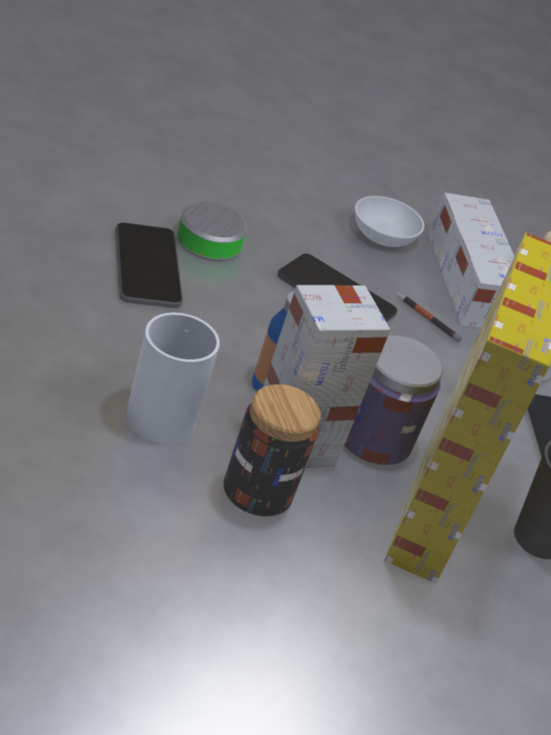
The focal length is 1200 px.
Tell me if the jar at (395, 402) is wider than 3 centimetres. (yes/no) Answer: Yes
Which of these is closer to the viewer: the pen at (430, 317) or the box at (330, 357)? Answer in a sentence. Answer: The closer one is the box.
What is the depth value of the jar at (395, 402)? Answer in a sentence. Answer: The camera is 123 centimetres from the jar at (395, 402).
